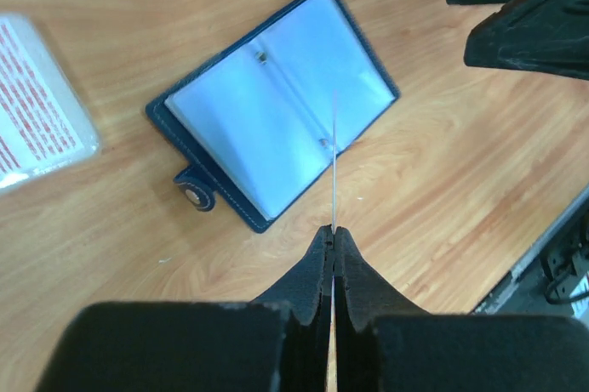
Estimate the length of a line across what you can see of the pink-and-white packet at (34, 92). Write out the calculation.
True size ≈ 6.7 cm
Edges: (34, 28), (34, 178)
Size in the image = 178 - 28 = 150 px
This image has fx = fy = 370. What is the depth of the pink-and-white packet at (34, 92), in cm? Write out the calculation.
Distance = focal length · true size / size in the image = 370 · 6.7 / 150 = 16.5 cm
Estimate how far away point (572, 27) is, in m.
0.125
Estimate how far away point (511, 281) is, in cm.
38.5
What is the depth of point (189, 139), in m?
0.215
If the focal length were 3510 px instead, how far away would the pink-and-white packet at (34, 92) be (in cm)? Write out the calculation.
Distance = focal length · true size / size in the image = 3510 · 6.7 / 150 = 156.8 cm
